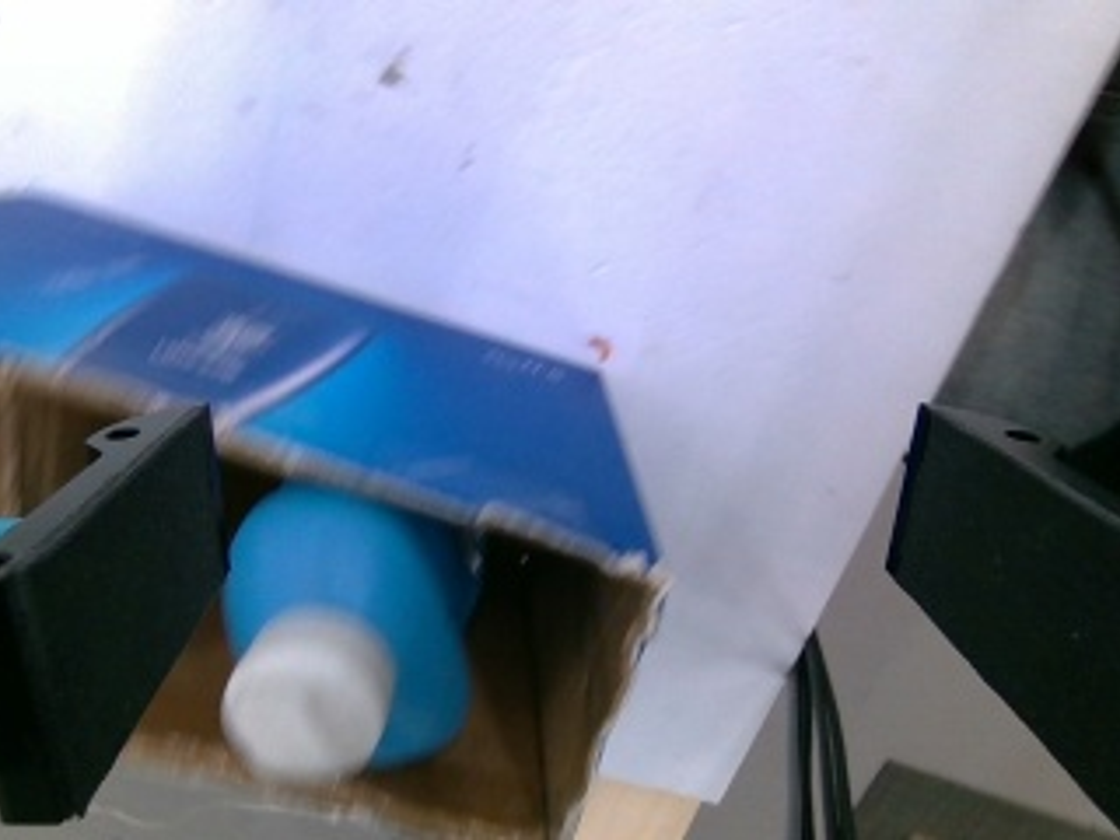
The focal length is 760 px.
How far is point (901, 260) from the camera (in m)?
0.306
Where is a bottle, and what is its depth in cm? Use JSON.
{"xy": [344, 638], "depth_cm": 15.4}
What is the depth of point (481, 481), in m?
0.179
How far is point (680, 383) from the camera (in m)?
0.325
